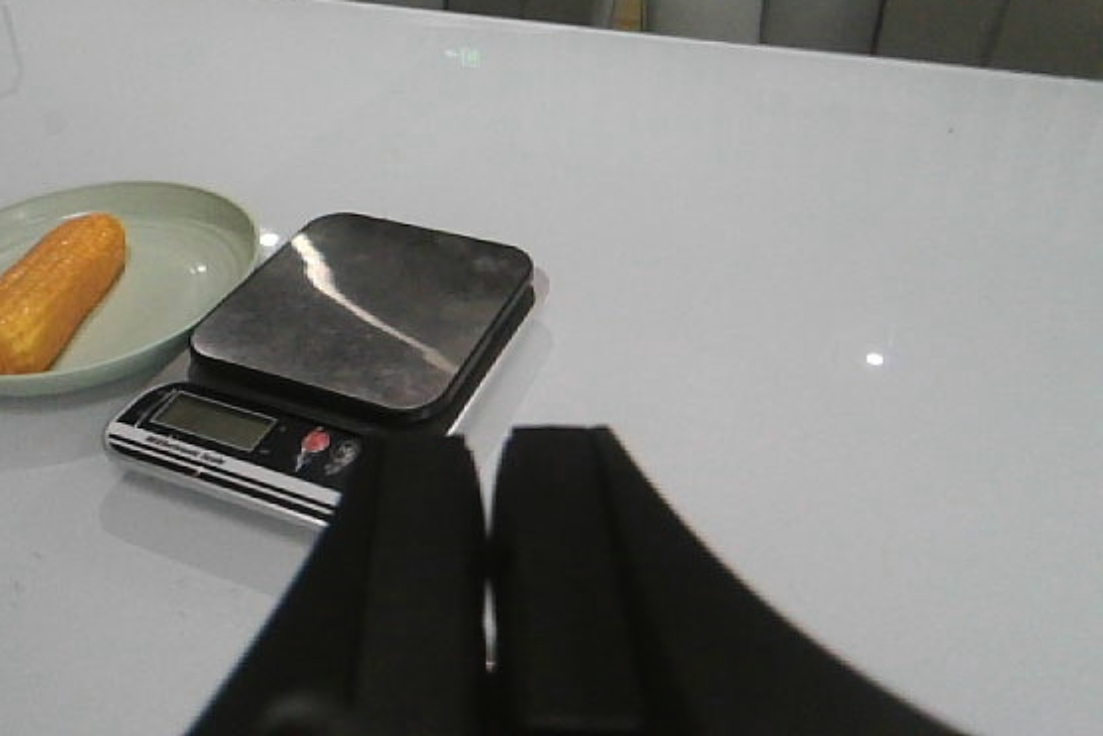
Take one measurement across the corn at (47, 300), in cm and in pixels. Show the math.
Physical span: about 4.8 cm
Opposite edges: (14, 263), (75, 331)
Span in pixels = sqrt((75 - 14)^2 + (331 - 263)^2) = 91 px
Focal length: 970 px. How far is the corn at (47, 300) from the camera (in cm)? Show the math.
Depth = focal length * physical span / span in pixels = 970 * 4.8 / 91 = 51.2 cm
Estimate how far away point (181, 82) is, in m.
0.849
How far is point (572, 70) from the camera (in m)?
0.845
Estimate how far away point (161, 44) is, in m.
0.935
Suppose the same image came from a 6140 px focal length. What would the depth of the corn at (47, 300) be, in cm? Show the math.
Depth = focal length * physical span / span in pixels = 6140 * 4.8 / 91 = 323.9 cm
